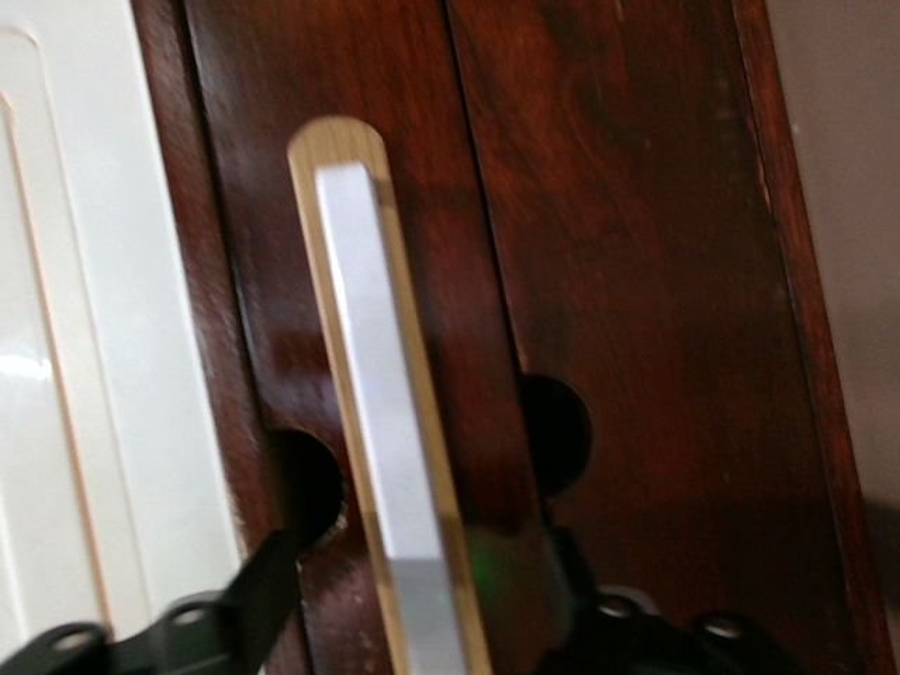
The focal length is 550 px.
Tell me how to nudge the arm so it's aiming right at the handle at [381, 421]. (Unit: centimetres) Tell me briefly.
About 0.7 centimeters to the left and 3.6 centimeters up.
